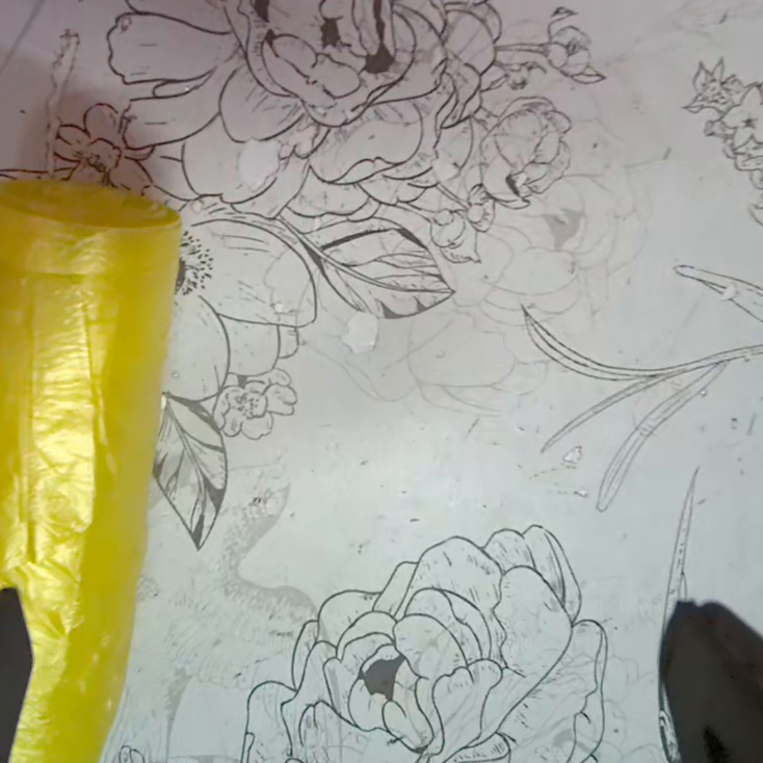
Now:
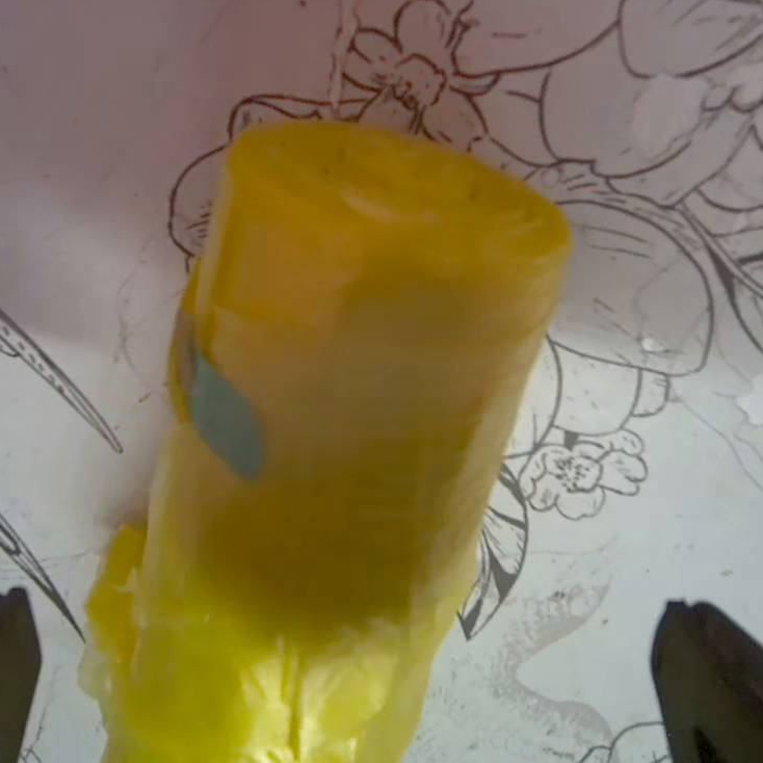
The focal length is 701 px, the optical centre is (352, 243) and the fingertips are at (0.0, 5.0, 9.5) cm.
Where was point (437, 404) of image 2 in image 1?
[101, 319]
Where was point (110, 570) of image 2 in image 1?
out of view
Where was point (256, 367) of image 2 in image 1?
out of view
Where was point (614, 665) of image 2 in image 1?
[307, 551]
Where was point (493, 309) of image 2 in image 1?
[128, 257]
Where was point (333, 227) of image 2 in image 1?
[21, 219]
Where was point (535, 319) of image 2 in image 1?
[157, 261]
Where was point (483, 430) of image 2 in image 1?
[138, 337]
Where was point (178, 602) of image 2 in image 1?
out of view
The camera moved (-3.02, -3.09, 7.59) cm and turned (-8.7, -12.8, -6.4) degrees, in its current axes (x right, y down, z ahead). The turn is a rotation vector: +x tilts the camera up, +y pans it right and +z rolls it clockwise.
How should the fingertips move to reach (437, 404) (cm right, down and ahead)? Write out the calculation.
Match in image 1: (101, 319)
Lens distortion: small
With the camera's turn undone = (101, 319) rotated by (8.7, 12.8, 6.4) degrees = (267, 192)
Shift in y = 192 − 404 = -212 px
Pixels from centre = 192 − 243 = -51 px
Depth = (focal length × move down − pixels from centre × move ahead) ÷ shift = (701 × (-3.09) − (-51) × 7.59) ÷ (-212) = (-2166.09 − (-387.09)) ÷ (-212) = -1779 ÷ (-212) = 8.4 cm
Right of the camera = (x − centre x) × depth ÷ focal length = (437 − 352) × 8.4 ÷ 701 = 1.0 cm
Down from the camera = (y − centre y) × depth ÷ focal length = (404 − 243) × 8.4 ÷ 701 = 1.9 cm
Offset = (right, down, depth) − fingertips = (1.0, 1.9, 8.4) − (0.0, 5.0, 9.5) = (1.0, -3.1, -1.1) cm
Between the fingers? no
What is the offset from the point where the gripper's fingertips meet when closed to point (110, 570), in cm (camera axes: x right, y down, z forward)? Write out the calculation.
Match in image 1: out of view, so can't triangulate
Depth ≈ 13.7 cm
Right of the camera ≈ -4.7 cm
Down from the camera ≈ 6.0 cm
Offset = (right, down, depth) − fingertips = (-4.7, 6.0, 13.7) − (0.0, 5.0, 9.5) = (-4.7, 1.0, 4.2) cm
Between the fingers? no
